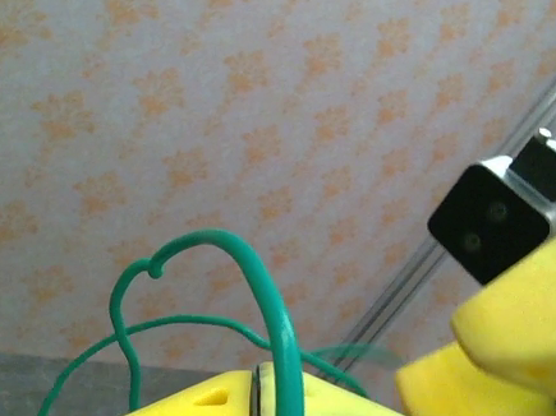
farther one between the spot at (x=118, y=231) and the spot at (x=83, y=37) ... spot at (x=118, y=231)
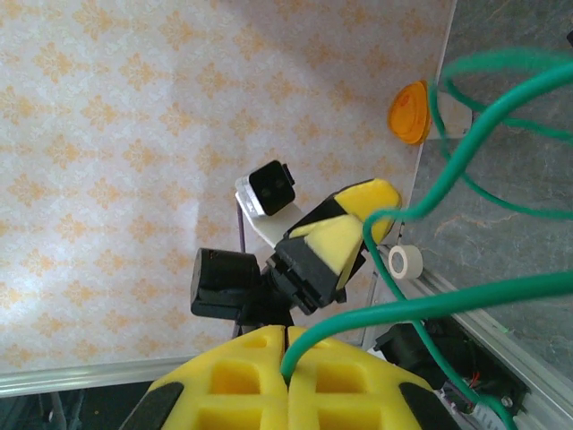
farther one between the spot at (x=317, y=382) and the spot at (x=107, y=263) ... spot at (x=107, y=263)
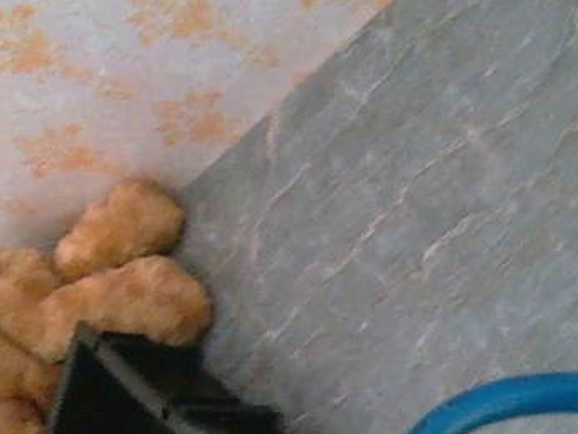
farther one between the spot at (x=86, y=59) and the spot at (x=491, y=295) ... spot at (x=86, y=59)
